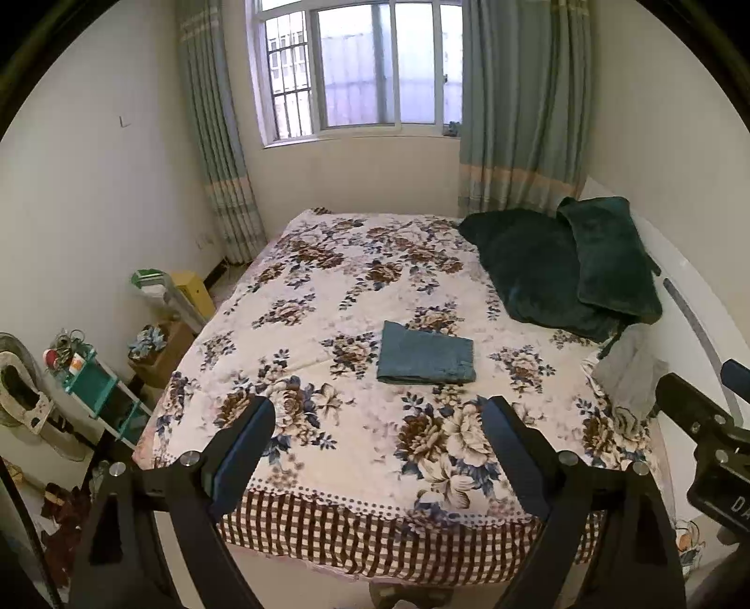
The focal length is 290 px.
the floral bedspread located at <373, 479> compared to the dark green cushion located at <615, 263>, nearer	The floral bedspread
physical length of the grey garment located at <412, 356>	32.9 cm
camera range to the grey garment located at <412, 356>	98.7 cm
